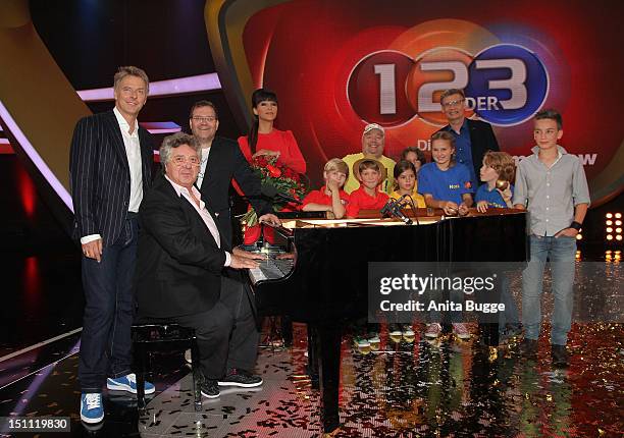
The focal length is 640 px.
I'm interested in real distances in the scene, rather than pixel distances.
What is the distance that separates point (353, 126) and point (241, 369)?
5.20 metres

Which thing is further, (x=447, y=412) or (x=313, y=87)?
(x=313, y=87)

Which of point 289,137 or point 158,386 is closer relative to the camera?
point 158,386

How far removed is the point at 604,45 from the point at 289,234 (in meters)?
6.74

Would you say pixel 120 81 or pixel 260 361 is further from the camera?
pixel 260 361

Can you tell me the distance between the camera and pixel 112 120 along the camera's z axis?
130 inches

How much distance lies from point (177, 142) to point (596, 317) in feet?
12.2

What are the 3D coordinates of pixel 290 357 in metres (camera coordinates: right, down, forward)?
(-0.14, 0.91, 4.20)

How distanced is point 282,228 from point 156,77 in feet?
20.0

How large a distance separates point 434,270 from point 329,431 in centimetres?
87

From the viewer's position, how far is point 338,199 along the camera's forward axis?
3857mm

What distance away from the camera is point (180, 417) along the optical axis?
10.4ft

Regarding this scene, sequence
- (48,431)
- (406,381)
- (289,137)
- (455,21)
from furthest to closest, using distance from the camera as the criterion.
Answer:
(455,21), (289,137), (406,381), (48,431)

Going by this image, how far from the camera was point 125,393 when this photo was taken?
3535 mm

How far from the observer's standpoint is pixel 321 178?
8414 mm

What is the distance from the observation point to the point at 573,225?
13.1 feet

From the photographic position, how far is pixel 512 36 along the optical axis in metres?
8.12

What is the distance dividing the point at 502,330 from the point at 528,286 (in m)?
0.68

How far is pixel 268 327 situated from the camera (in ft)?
16.5

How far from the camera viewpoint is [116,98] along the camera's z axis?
10.9ft

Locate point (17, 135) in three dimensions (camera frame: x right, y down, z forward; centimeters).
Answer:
(-405, -114, 880)

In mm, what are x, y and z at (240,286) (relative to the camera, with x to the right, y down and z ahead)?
(-406, 383, 3607)

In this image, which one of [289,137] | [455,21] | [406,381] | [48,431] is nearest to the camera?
[48,431]
